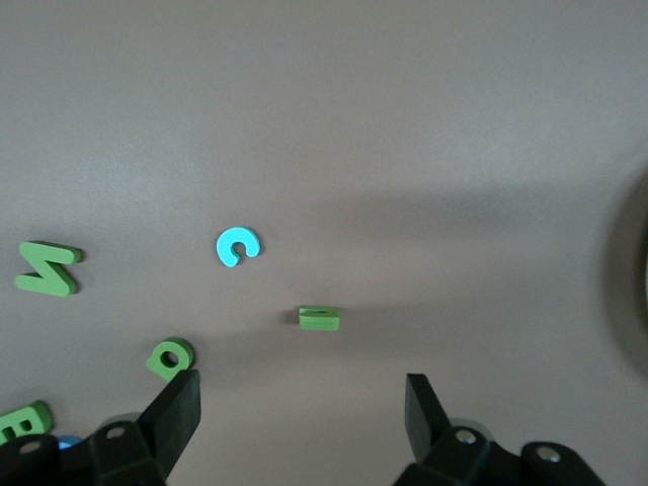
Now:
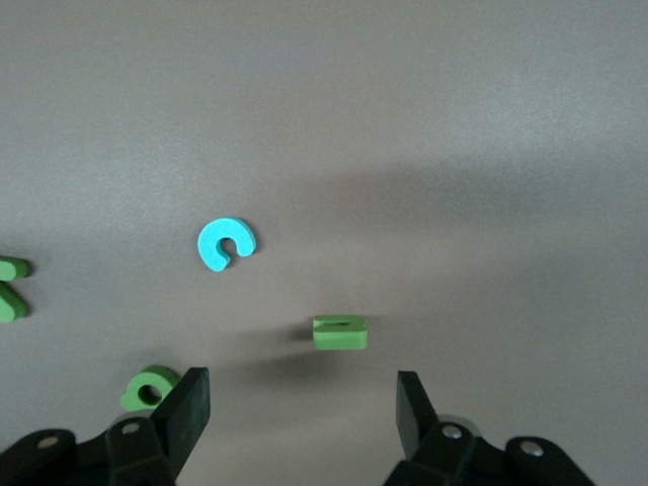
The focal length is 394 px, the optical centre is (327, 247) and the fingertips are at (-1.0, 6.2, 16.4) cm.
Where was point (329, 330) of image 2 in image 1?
[311, 315]
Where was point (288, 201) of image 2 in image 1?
[287, 217]
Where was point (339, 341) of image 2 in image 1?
[318, 324]
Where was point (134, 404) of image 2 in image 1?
[156, 366]
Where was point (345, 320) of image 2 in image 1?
[324, 309]
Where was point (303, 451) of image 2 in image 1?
[284, 409]
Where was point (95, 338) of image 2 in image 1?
[129, 313]
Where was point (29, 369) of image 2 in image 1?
[74, 334]
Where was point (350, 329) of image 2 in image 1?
[327, 315]
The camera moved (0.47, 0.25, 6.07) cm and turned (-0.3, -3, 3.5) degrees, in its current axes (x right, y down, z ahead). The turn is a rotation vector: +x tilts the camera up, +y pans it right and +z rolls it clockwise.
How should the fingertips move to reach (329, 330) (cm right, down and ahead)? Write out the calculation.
Match in image 1: (311, 315)
Lens distortion: small
Corrected for the turn = (311, 315) rotated by (0.3, 3, -3.5) degrees = (336, 313)
Disparity in y = 313 − 330 = -17 px
Pixels from centre = 313 − 247 = 66 px
Depth = (focal length × move down − pixels from centre × move ahead) ÷ disparity = (394 × 0.25 − 66 × 6.07) ÷ (-17) = (98.5 − 400.62) ÷ (-17) = -302.12 ÷ (-17) = 17.8 cm
Right of the camera = (x − centre x) × depth ÷ focal length = (329 − 327) × 17.8 ÷ 394 = 0.1 cm
Down from the camera = (y − centre y) × depth ÷ focal length = (330 − 247) × 17.8 ÷ 394 = 3.7 cm
Offset = (right, down, depth) − fingertips = (0.1, 3.7, 17.8) − (-1.0, 6.2, 16.4) = (1.1, -2.5, 1.4) cm
Between the fingers? no
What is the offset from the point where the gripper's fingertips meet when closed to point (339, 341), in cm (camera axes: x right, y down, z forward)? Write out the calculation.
Match in image 1: (318, 324)
Lens distortion: small, but the point shifts too little to triangulate reliably
Estimated depth ≈ 17.3 cm
Right of the camera = (x − centre x) × depth ÷ focal length = (339 − 327) × 17.3 ÷ 394 = 0.5 cm
Down from the camera = (y − centre y) × depth ÷ focal length = (341 − 247) × 17.3 ÷ 394 = 4.1 cm
Offset = (right, down, depth) − fingertips = (0.5, 4.1, 17.3) − (-1.0, 6.2, 16.4) = (1.5, -2.1, 0.9) cm
Between the fingers? no
